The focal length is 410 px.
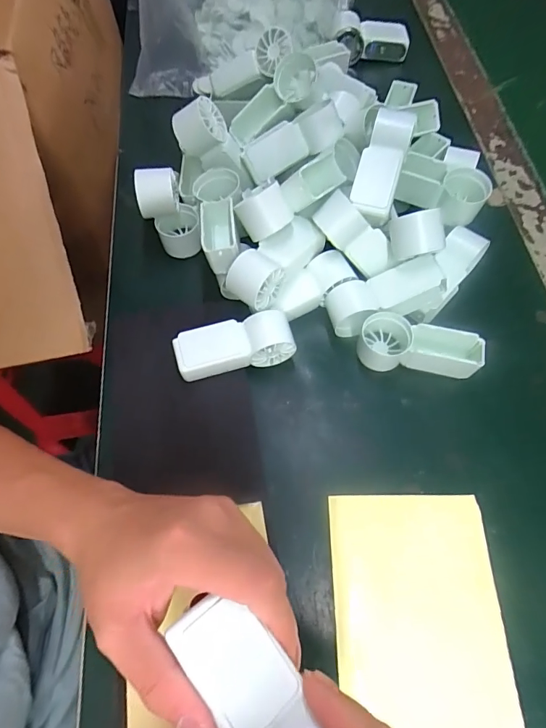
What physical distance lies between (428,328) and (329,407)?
100mm

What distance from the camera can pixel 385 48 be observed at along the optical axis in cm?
51.9

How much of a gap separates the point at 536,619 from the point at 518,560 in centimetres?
3.6

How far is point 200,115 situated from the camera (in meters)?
0.345

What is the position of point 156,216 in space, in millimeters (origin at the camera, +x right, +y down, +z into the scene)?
(-106, -133, 374)

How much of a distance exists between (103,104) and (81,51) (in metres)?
0.045

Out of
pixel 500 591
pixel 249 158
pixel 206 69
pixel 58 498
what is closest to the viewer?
pixel 58 498

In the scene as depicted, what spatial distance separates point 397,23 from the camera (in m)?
0.498

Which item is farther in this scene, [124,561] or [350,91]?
[350,91]

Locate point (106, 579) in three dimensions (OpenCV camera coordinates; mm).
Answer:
(-80, 103, 198)

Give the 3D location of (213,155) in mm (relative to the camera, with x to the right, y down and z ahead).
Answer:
(-55, -194, 386)

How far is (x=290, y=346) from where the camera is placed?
33.2 cm

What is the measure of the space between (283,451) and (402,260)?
0.591ft

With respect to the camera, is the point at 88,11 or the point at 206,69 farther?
the point at 206,69

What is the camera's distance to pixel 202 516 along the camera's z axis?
20.0 cm

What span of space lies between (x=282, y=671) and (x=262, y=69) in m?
0.493

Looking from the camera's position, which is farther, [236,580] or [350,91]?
[350,91]

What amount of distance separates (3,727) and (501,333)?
446 mm

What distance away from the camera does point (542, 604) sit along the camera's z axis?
28.0 cm

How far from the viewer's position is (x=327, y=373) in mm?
346

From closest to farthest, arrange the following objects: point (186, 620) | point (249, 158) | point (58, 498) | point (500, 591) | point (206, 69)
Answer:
point (186, 620)
point (58, 498)
point (500, 591)
point (249, 158)
point (206, 69)

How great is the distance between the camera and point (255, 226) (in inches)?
12.63

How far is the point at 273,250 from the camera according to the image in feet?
1.104
